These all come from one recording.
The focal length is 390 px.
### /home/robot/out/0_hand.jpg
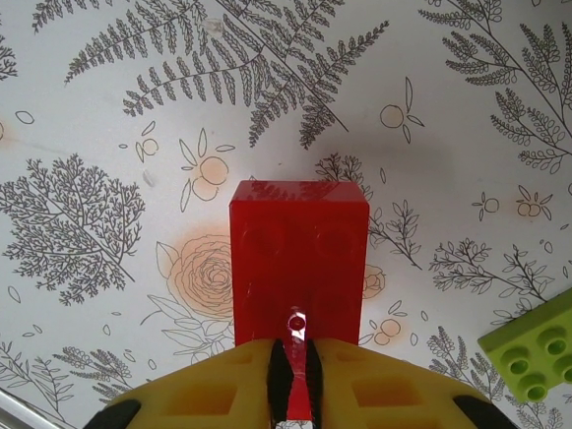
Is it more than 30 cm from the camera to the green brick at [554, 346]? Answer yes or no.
No
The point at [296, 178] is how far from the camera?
14.2 cm
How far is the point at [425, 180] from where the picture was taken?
14.2 cm
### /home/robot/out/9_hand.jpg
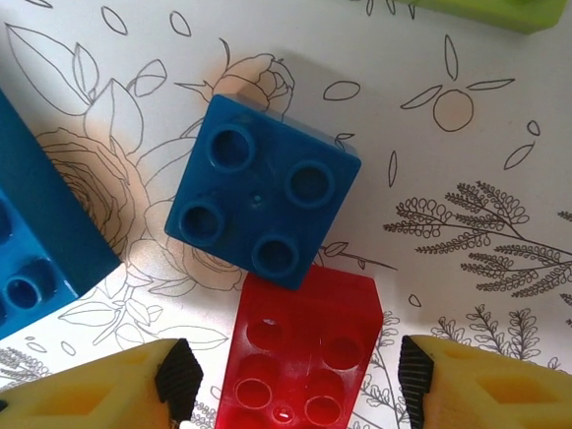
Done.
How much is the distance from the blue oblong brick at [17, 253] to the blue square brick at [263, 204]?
5.8 cm
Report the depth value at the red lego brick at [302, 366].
9.1 cm
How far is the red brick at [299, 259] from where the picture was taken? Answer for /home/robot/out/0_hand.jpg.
9.3 cm
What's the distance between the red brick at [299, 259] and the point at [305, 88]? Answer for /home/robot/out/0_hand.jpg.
6.7 cm
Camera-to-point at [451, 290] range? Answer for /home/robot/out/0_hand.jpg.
15.7 cm
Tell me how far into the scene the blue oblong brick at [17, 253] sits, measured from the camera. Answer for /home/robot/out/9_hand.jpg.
8.6 cm
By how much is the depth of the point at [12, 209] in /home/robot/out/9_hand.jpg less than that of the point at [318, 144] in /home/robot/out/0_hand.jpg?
5.5 cm
